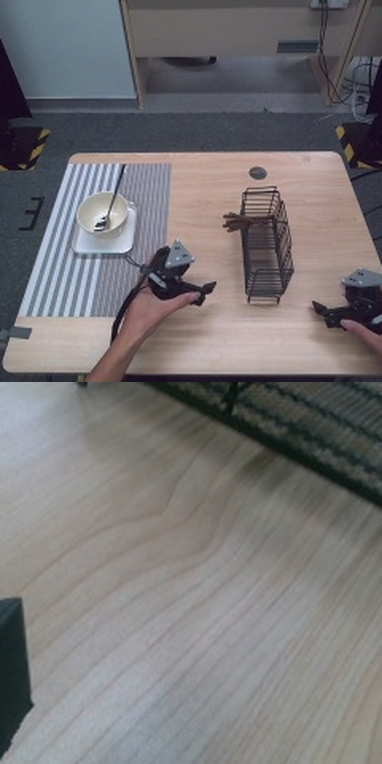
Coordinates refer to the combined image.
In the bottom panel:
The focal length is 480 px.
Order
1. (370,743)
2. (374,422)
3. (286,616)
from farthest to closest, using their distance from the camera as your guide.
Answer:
1. (374,422)
2. (286,616)
3. (370,743)

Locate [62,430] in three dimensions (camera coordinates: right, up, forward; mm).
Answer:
(-62, 68, 228)

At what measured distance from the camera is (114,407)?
0.242m

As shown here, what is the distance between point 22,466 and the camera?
0.211 m

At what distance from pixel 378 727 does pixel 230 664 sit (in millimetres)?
52

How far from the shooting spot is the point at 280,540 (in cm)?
20.0

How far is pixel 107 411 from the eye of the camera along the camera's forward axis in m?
0.240

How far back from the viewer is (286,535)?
0.662 ft

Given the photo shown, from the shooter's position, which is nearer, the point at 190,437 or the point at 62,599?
the point at 62,599

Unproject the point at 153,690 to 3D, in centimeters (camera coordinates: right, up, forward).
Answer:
(-1.2, -3.9, 15.5)

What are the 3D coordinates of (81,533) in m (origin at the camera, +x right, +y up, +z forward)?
(-0.044, 0.016, 0.191)

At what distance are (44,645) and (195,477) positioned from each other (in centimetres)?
10.3

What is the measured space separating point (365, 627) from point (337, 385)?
15.3cm

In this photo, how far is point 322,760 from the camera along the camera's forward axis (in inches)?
5.80

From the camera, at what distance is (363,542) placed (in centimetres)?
20.5

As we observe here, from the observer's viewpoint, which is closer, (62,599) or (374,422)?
(62,599)

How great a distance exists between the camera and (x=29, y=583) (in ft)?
0.571

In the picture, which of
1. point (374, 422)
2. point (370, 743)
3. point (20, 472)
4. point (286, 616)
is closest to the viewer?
point (370, 743)

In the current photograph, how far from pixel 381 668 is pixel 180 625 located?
7.3 cm

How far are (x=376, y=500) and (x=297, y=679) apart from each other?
0.069 metres

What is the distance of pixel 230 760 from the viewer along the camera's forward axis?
0.144 m

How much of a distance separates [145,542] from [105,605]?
0.110ft

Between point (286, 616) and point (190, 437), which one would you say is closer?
point (286, 616)
